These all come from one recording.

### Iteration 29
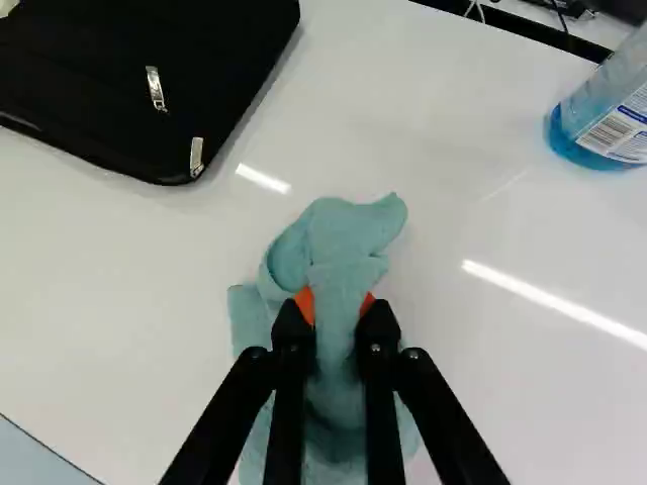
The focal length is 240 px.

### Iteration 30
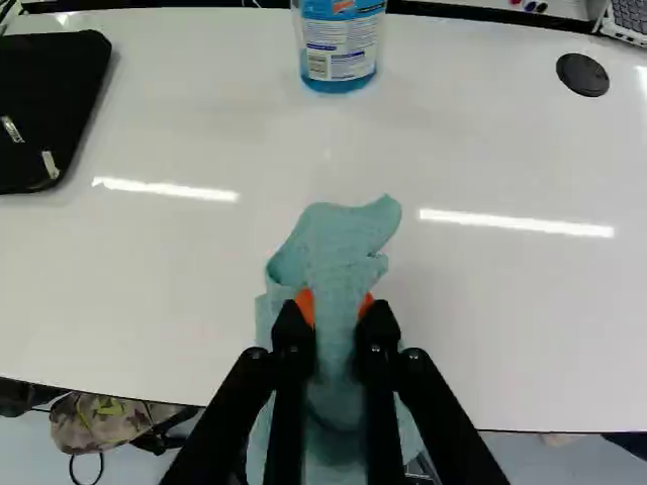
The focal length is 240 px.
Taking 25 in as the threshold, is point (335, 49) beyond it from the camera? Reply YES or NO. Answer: NO
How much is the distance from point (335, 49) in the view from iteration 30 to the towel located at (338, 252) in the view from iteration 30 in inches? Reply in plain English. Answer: roughly 11.6 in
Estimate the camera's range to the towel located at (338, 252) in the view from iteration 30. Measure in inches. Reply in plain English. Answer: Its depth is about 5.4 in.
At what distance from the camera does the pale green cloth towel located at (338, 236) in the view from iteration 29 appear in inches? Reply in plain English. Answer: Estimated at 6.1 in.
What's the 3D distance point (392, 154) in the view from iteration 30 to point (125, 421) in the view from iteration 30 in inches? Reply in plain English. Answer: My estimate is 46.8 in.
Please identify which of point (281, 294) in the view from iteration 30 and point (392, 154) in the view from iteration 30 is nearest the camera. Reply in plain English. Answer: Point (281, 294) in the view from iteration 30 is nearer.
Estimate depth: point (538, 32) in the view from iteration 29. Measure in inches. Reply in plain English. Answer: Close to 11.9 in.
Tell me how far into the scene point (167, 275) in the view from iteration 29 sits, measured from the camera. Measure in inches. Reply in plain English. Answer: Point (167, 275) in the view from iteration 29 sits about 8.5 in away.
